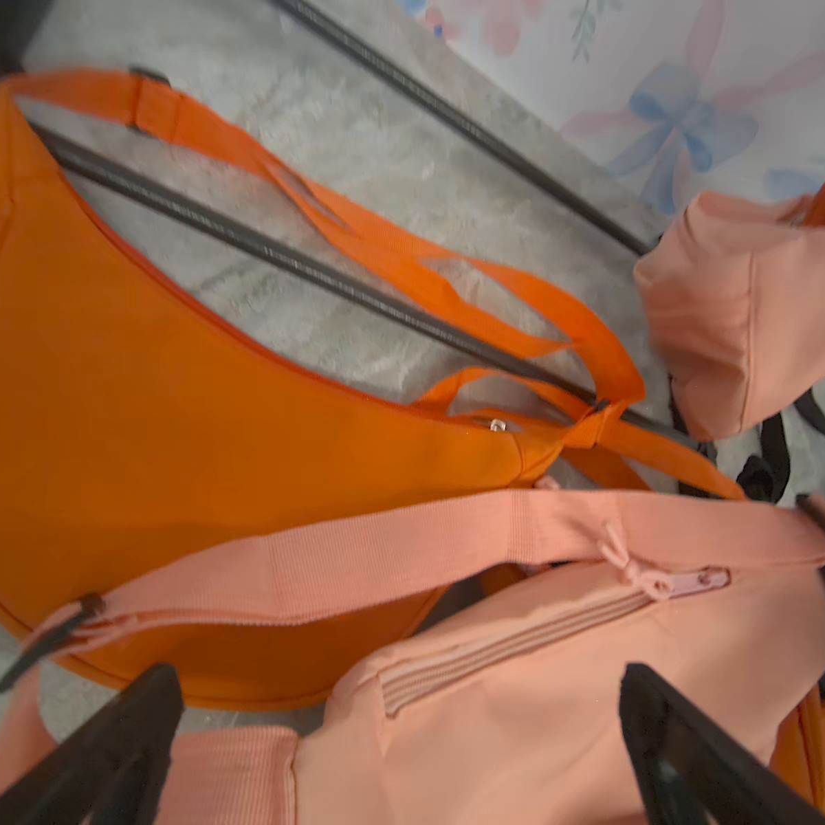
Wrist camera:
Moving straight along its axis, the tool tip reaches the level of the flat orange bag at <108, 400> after 11.8 cm.
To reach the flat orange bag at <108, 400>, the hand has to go left.
